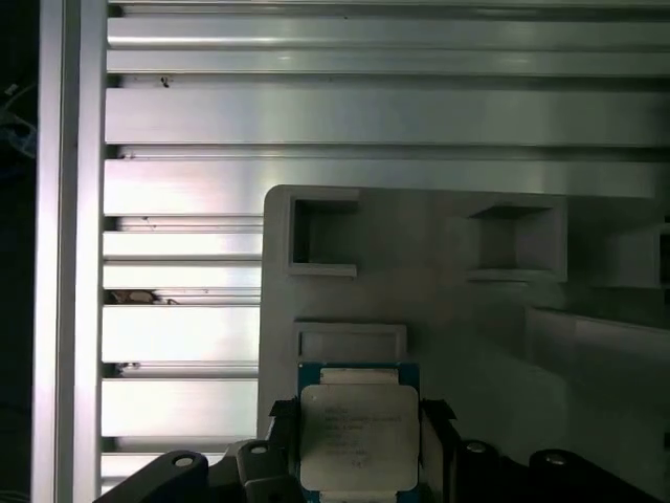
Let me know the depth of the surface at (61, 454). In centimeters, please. I'd estimate 22.1 centimeters.
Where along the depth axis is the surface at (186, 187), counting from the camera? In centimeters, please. 22.7 centimeters or so.
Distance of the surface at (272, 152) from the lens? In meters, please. I'd estimate 0.229 meters.
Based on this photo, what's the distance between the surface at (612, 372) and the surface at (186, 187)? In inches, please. I get 8.5 inches.
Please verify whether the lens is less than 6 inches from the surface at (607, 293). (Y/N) N
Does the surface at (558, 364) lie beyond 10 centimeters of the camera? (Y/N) Y
